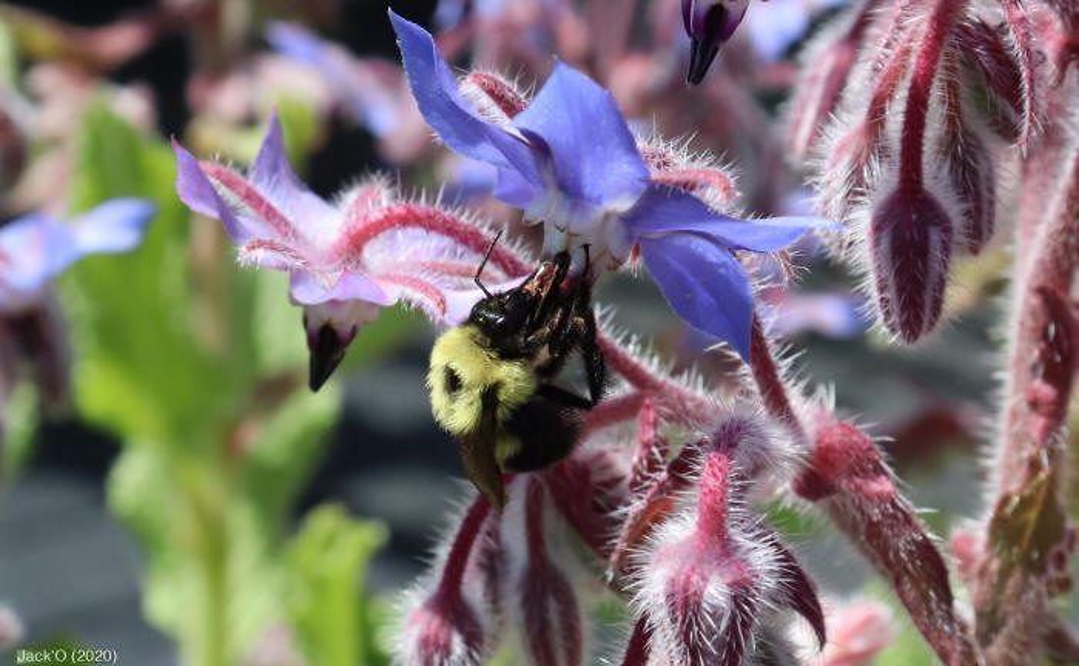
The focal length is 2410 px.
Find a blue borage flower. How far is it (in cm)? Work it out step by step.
Pixel: (600, 187)
Edges: (390, 17), (751, 292)
Span in the image = √((751 - 390)² + (292 - 17)²) = 454 px
Real span ≈ 2.5 cm
Distance from the camera = focal length × real span / span in the image = 2410 × 2.5 / 454 = 13.3 cm
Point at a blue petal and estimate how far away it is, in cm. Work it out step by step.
Pixel: (711, 222)
Edges: (626, 213), (833, 225)
Span in the image = √((833 - 626)² + (225 - 213)²) = 207 px
Real span ≈ 1.1 cm
Distance from the camera = focal length × real span / span in the image = 2410 × 1.1 / 207 = 12.8 cm
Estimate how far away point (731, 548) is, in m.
0.14
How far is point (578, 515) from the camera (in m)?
0.15
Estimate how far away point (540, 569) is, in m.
0.15
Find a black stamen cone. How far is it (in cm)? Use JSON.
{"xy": [324, 356], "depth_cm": 14.5}
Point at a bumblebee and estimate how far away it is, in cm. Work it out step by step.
Pixel: (517, 373)
Edges: (477, 487), (563, 253)
Span in the image = √((563 - 477)² + (487 - 253)²) = 249 px
Real span ≈ 1.4 cm
Distance from the camera = focal length × real span / span in the image = 2410 × 1.4 / 249 = 13.6 cm
